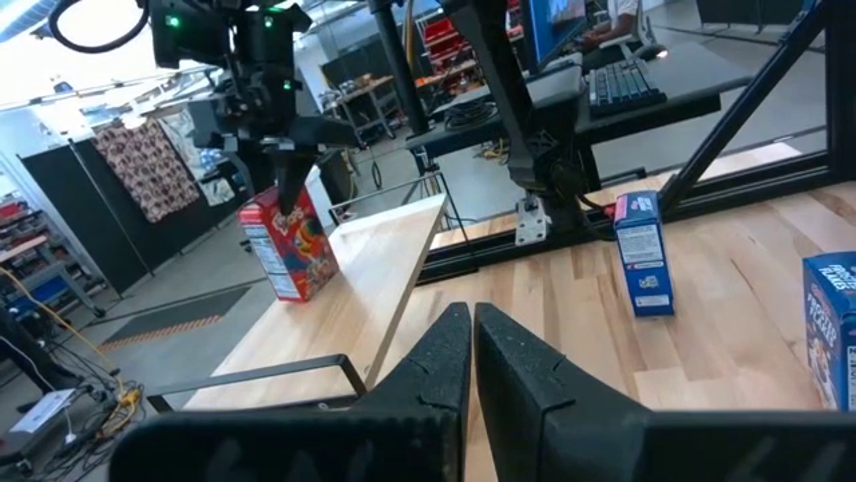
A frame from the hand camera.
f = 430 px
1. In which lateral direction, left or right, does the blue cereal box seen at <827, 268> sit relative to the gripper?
right
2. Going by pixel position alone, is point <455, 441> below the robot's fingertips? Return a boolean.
True
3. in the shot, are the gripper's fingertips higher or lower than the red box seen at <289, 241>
Lower
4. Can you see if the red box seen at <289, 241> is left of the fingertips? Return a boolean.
True
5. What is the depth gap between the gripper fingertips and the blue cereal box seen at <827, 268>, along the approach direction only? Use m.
0.169
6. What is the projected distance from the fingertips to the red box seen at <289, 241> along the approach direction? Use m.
0.363
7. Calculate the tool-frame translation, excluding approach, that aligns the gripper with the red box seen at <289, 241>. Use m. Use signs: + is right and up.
-0.172, -0.108
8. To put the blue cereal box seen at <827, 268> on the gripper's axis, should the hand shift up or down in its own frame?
down
